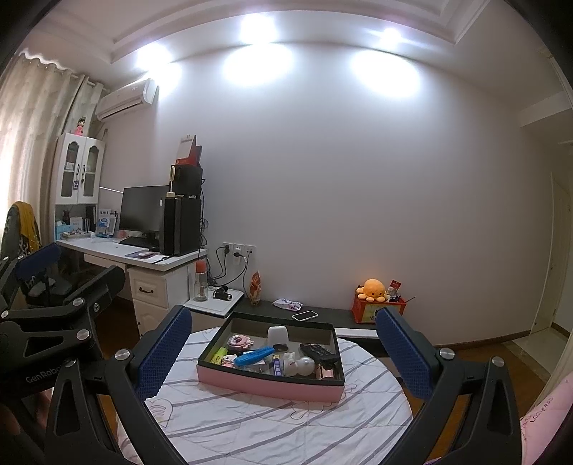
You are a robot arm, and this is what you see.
### distance camera the white desk near (104,247)
In meters, please. Digits only.
1.25

### From this vantage point, how far off is the white cup near (277,336), in meters? Digits only.
0.51

### I want the depth gap: how far behind the pink box near (265,384) is the black remote near (316,351), in meters? Digits only.
0.10

